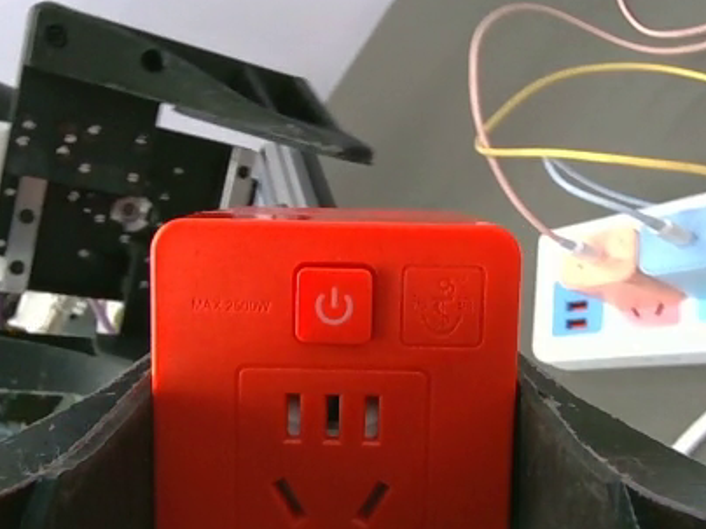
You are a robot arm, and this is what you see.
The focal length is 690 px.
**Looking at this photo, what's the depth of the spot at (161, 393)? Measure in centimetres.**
11 centimetres

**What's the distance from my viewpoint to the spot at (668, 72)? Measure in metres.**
0.40 metres

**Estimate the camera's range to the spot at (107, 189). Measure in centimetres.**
26 centimetres

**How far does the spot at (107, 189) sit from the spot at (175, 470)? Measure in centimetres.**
17 centimetres

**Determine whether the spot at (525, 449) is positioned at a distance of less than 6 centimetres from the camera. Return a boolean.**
False

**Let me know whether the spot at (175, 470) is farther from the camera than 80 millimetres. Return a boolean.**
True

